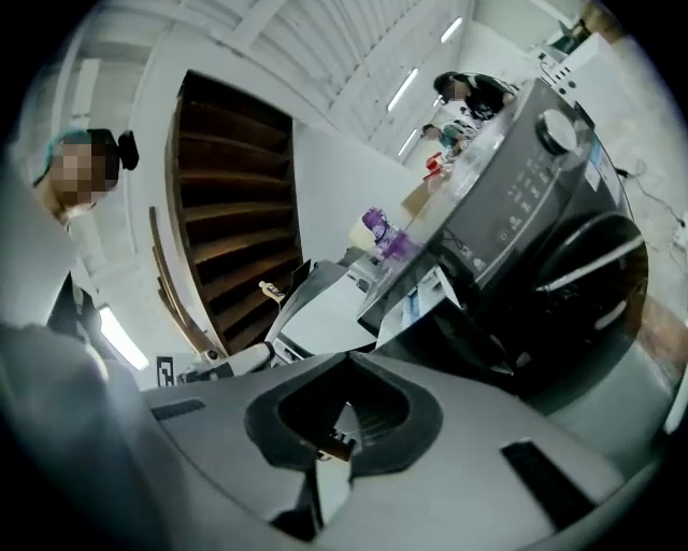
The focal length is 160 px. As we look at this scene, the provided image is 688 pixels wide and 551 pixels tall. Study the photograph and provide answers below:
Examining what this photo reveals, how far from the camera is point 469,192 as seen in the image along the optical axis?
0.562 feet

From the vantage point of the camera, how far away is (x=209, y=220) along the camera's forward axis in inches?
34.68

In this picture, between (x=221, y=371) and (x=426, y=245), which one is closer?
(x=221, y=371)

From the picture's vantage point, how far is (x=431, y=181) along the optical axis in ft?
2.284

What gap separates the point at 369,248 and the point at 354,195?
1191mm

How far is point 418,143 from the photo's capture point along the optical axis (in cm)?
413.5

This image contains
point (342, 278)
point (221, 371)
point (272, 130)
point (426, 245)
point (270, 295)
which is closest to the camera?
point (221, 371)

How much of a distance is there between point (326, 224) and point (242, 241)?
0.880 metres

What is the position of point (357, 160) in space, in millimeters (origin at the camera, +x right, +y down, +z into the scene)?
(102, -1174, 1494)

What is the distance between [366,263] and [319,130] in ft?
5.107

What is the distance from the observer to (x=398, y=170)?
1463 mm

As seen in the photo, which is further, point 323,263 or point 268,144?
point 268,144

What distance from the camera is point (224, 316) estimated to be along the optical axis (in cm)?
112.3

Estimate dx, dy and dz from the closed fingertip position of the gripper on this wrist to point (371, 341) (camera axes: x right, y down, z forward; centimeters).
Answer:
(9.0, 18.4, 43.4)

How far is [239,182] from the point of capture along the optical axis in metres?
1.055

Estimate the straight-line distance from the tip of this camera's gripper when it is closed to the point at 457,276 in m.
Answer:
0.207

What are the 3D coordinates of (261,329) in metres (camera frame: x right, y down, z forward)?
(-0.860, 0.562, 1.472)

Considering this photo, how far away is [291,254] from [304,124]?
5.008 ft

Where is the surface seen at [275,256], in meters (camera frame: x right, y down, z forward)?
(-0.771, -0.183, 1.655)

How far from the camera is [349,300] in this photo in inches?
23.77

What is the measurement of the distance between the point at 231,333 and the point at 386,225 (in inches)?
57.73

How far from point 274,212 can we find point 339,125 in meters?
1.843

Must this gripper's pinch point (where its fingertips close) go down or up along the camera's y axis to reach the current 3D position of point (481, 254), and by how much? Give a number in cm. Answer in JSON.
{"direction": "up", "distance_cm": 8.0}

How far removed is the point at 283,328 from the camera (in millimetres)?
577

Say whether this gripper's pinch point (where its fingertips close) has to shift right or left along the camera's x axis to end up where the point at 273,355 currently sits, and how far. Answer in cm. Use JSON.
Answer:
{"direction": "left", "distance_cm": 8.7}

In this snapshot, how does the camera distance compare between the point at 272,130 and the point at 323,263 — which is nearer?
the point at 323,263

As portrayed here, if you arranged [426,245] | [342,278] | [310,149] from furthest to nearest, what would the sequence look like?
[310,149]
[342,278]
[426,245]
